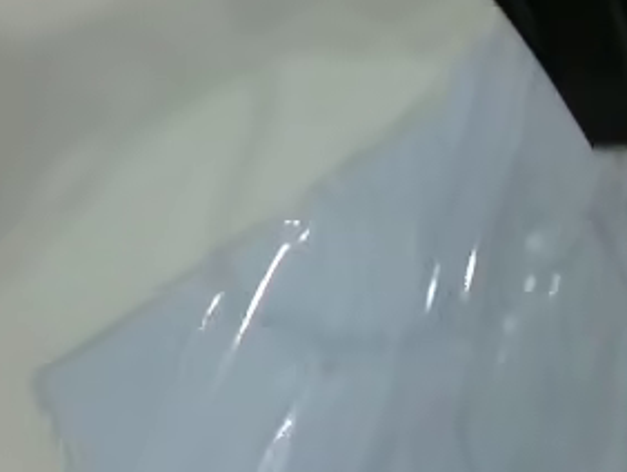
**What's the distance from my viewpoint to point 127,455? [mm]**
392 millimetres.

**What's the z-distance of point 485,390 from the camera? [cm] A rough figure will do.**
36 centimetres.

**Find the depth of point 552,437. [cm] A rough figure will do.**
35 centimetres.

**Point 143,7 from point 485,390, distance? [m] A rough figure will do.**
0.19 metres.

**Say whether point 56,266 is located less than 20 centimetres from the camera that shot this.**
No.

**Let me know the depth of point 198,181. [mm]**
429 millimetres.

